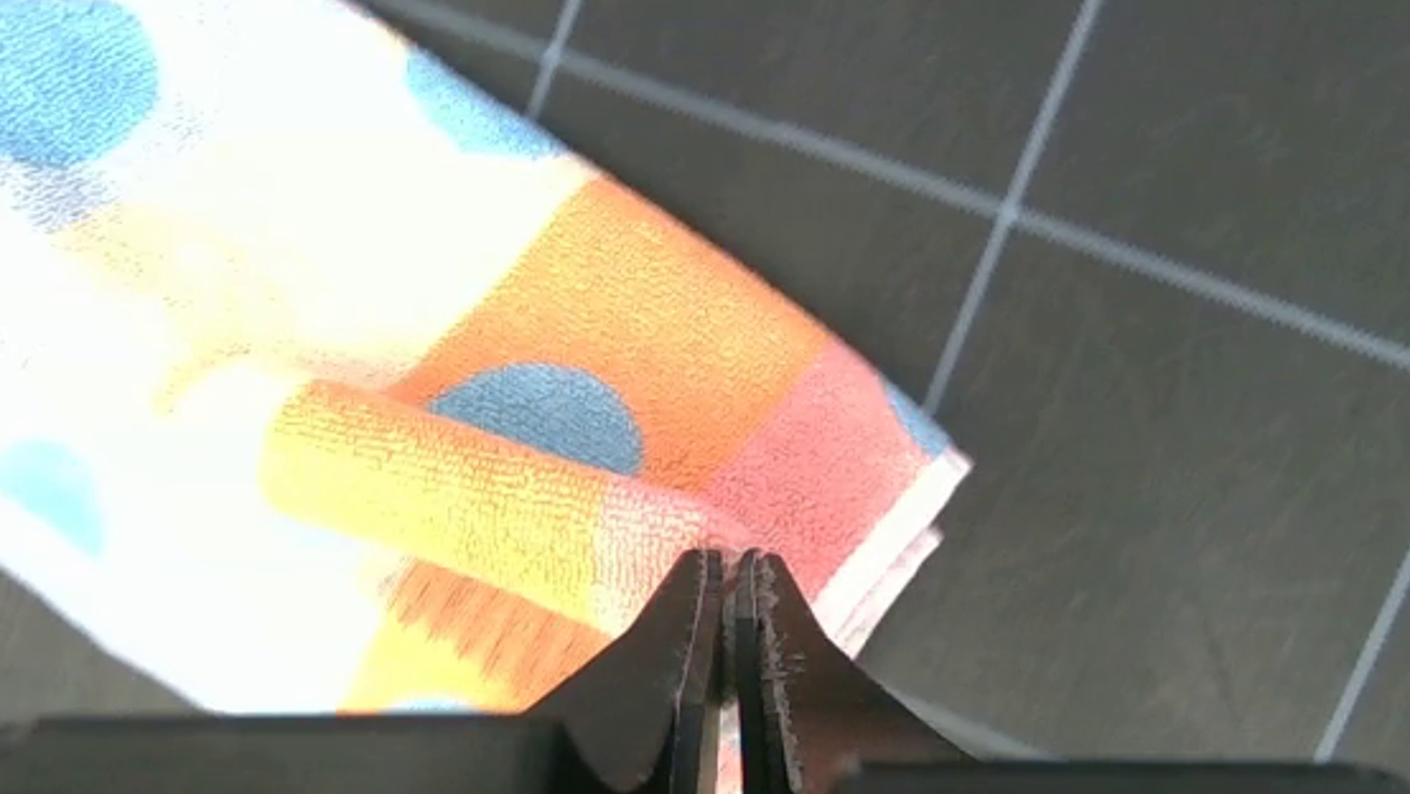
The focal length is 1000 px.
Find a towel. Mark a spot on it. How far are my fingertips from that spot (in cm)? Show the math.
Where the fingertips would meet: pixel (728, 585), depth: about 14.9 cm
Towel: pixel (332, 390), depth: about 18.7 cm
Ahead = object depth - fingertip depth = 18.7 - 14.9 = 3.8 cm
Right of the fingertips: about -7.5 cm
Down from the fingertips: about -3.2 cm
Total distance = sqrt(ahead^2 + right^2 + down^2) = sqrt(3.8^2 + (-7.5)^2 + (-3.2)^2) = 9.0 cm
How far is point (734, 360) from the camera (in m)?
0.199
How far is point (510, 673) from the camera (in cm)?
21.1
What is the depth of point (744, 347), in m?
0.199
